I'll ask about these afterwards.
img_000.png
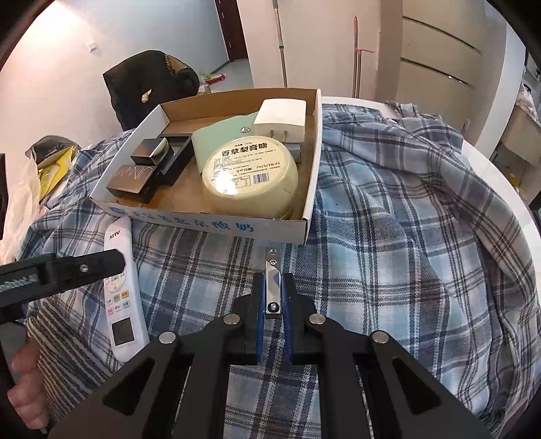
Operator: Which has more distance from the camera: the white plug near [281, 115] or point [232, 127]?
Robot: point [232, 127]
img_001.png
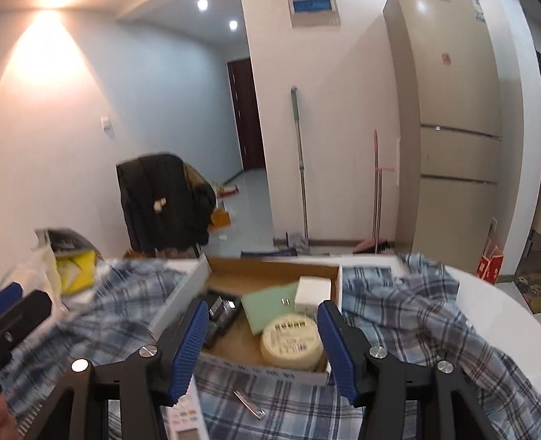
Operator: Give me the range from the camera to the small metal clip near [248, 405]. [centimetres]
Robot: 21.1
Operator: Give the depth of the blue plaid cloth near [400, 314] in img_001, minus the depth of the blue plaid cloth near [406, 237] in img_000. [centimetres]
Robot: 14.1
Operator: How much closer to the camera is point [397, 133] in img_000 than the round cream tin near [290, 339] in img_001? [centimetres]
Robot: 7.0
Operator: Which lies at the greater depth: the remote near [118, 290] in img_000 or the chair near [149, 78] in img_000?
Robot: chair
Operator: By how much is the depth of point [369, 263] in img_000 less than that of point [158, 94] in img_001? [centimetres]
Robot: 209.5
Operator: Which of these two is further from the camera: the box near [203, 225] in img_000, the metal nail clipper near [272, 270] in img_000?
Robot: box
